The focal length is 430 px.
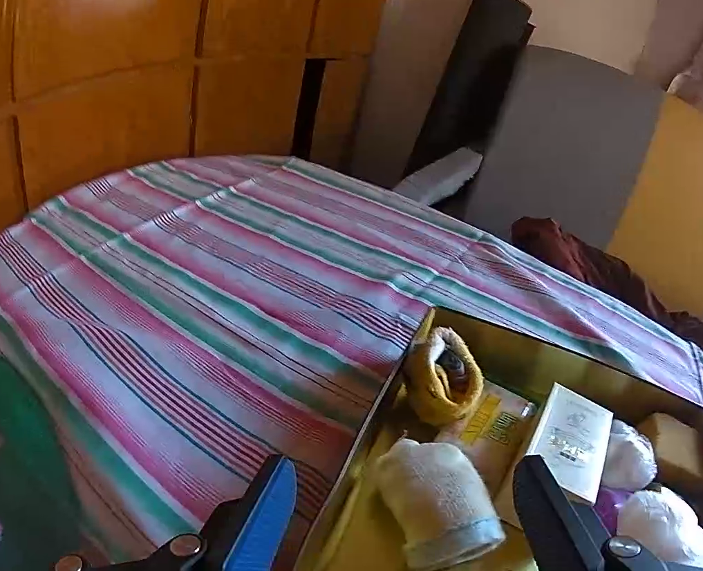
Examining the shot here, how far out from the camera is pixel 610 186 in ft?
2.822

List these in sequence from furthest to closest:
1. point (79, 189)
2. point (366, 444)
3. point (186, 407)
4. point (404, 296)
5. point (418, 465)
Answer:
point (79, 189) > point (404, 296) > point (186, 407) > point (366, 444) > point (418, 465)

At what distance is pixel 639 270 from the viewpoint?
0.866 m

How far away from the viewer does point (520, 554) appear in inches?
8.02

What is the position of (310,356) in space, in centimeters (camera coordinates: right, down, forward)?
(-3.3, 5.5, 33.2)

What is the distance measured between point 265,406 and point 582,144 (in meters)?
0.948

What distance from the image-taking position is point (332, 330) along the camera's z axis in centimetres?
36.1

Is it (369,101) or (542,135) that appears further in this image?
(369,101)

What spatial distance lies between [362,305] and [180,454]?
0.704 ft

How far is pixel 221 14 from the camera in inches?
26.93

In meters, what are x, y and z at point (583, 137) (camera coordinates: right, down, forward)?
(0.538, -0.378, 0.870)

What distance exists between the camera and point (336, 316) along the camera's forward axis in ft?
1.238

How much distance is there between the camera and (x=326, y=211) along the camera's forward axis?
55.3 centimetres

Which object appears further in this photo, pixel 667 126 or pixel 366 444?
pixel 667 126

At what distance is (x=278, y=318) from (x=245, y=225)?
178 mm

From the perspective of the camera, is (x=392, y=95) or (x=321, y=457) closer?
(x=321, y=457)

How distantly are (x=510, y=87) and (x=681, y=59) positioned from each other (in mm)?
554

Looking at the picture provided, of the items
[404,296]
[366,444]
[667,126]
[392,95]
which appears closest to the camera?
[366,444]

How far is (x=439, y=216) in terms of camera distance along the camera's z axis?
0.594 meters

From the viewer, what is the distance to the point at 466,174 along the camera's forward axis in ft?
2.958

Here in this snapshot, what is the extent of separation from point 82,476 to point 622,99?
116.3 centimetres

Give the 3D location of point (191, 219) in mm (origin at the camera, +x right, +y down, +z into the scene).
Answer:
(-197, -85, 495)

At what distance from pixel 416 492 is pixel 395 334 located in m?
0.183
